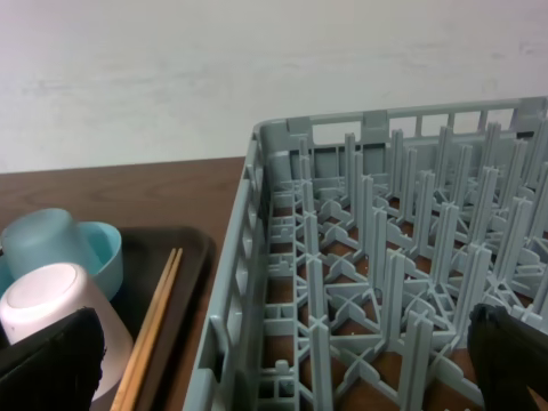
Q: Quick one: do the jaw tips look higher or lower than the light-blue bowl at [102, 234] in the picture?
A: Lower.
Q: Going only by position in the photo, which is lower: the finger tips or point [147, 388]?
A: Point [147, 388].
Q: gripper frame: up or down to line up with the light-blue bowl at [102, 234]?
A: Down.
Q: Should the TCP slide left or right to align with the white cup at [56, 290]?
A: Left.
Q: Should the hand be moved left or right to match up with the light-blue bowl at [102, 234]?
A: Left.
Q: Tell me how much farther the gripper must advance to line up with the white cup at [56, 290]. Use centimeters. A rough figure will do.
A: 12cm.
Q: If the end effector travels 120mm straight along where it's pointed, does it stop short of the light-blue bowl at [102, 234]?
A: Yep.
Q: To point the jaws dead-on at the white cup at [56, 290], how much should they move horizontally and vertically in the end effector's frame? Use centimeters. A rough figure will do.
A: Left by 15cm; down by 8cm.
